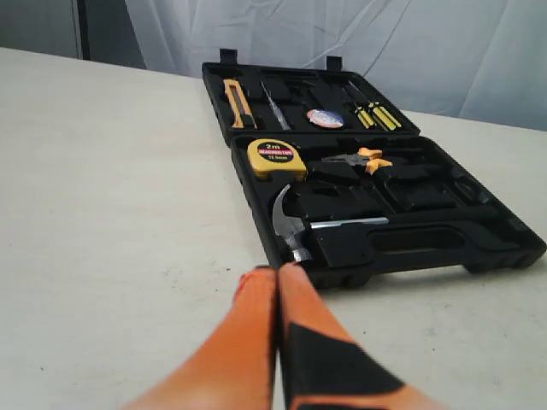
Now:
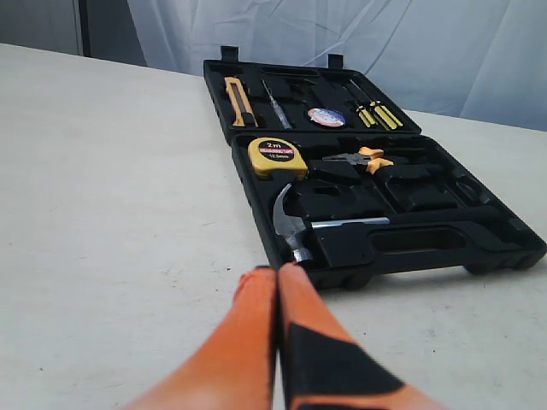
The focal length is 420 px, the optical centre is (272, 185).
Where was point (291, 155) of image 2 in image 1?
[290, 156]
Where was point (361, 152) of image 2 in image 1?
[360, 153]
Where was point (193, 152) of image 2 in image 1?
[193, 154]
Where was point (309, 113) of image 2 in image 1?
[308, 114]
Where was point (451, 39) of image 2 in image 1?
[449, 40]
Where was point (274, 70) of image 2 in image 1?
[273, 72]
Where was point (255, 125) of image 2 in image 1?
[255, 126]
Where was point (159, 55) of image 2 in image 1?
[158, 58]
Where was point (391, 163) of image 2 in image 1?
[390, 164]
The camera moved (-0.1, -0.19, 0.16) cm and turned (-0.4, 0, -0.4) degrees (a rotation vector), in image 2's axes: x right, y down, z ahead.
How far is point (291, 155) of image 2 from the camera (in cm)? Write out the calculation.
In image 1: (290, 156)
Lens distortion: small
Corrected for the turn = (290, 156) rotated by (0.4, 0, 0.4) degrees = (290, 153)
Parallax in y = 153 - 155 = -2 px, too small to triangulate
Depth: about 43.9 cm
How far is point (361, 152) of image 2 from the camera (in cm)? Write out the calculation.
In image 1: (360, 153)
Lens distortion: small
Corrected for the turn = (360, 153) rotated by (0.4, 0, 0.4) degrees = (360, 151)
Parallax in x = 360 - 361 = -1 px, too small to triangulate
Depth: about 48.7 cm
